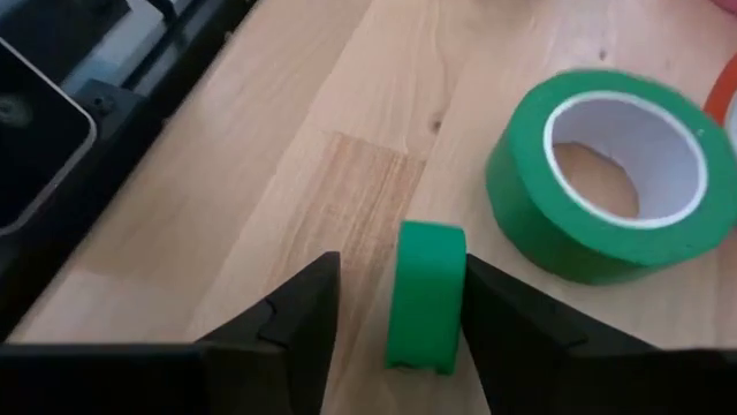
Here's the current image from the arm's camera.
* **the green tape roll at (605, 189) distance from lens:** 12.3 centimetres
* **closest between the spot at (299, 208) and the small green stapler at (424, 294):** the small green stapler at (424, 294)
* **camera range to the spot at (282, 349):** 5.8 centimetres
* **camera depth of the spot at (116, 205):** 12.5 centimetres
